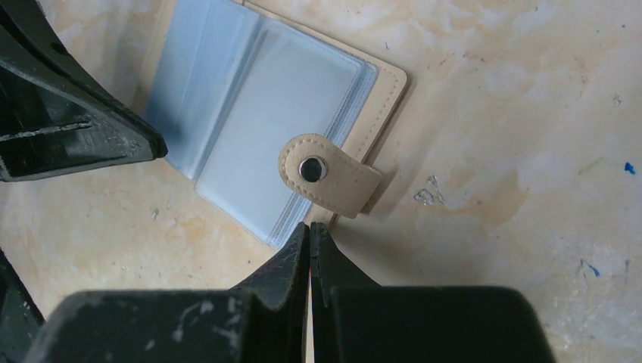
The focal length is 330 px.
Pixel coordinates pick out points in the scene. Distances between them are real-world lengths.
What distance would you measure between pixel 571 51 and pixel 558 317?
0.298 ft

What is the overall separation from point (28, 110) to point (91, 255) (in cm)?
12.6

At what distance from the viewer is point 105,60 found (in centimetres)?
24.1

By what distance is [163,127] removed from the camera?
0.678ft

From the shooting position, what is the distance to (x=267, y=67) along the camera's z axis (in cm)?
16.8

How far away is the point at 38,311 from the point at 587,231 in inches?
15.91

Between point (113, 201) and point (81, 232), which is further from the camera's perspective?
point (81, 232)

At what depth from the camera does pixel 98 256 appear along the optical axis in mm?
246

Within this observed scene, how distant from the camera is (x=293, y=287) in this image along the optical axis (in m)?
0.078

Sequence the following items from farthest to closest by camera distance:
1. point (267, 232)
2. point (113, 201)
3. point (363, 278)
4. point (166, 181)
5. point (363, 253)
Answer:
1. point (113, 201)
2. point (166, 181)
3. point (267, 232)
4. point (363, 253)
5. point (363, 278)

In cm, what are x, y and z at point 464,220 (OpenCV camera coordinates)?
(5.5, 1.4, 12.5)

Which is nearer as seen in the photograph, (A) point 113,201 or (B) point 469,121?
(B) point 469,121

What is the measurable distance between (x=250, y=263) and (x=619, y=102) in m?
0.167

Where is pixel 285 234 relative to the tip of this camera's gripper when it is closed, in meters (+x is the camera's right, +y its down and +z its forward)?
(-0.014, 0.005, 0.014)

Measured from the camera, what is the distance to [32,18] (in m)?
0.174

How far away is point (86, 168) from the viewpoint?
175 mm

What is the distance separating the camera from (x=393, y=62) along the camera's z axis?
0.138 metres

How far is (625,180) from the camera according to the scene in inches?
4.04

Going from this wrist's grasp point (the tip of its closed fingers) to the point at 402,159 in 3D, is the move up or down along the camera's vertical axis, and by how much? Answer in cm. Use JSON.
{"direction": "up", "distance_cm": 3.1}

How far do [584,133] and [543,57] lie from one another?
0.030 m

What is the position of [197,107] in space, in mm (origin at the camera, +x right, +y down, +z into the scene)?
(-72, -44, 191)

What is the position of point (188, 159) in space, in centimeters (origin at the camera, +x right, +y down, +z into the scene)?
(-8.0, -1.4, 19.5)

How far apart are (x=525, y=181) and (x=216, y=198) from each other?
0.150m

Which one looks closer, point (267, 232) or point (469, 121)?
point (469, 121)

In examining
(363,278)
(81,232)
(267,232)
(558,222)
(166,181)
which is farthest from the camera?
(81,232)

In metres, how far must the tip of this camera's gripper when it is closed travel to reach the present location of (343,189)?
0.035

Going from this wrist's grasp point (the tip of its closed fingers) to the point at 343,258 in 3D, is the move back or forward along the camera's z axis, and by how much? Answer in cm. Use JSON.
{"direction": "back", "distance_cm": 4.9}
